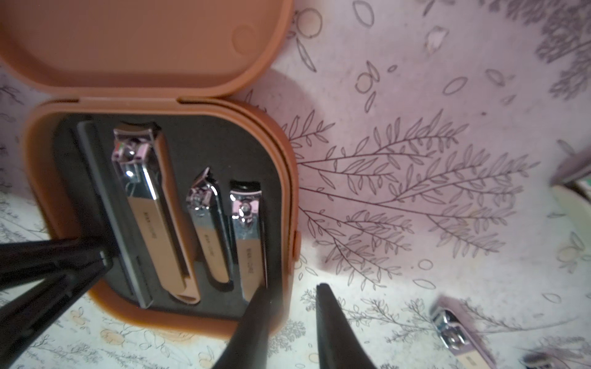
Give the two-axis move, ignoring depth, that centers the gripper on the grey nail file at (126, 231). Answer in millimetres. Left 76 mm, up 27 mm.
Which way should I jog the tool to line it up with the brown case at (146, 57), left or right? Left.
By how much, and which way, is the lid at (105, 48) off to the side of the gripper, in millimetres? Left 67 mm.
How far in front of the end effector tip, along its axis, is the small clipper at (247, 223), in millimetres? 6 mm.
In image terms, is the small clipper at (247, 223) left of the end effector? Yes.
